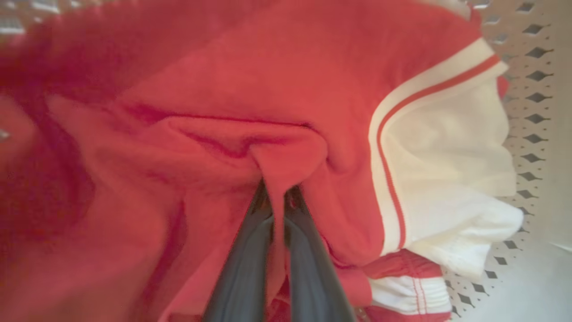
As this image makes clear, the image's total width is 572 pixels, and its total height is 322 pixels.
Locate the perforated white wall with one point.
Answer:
(536, 134)

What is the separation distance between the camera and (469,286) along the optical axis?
0.480 ft

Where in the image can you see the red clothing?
(267,81)
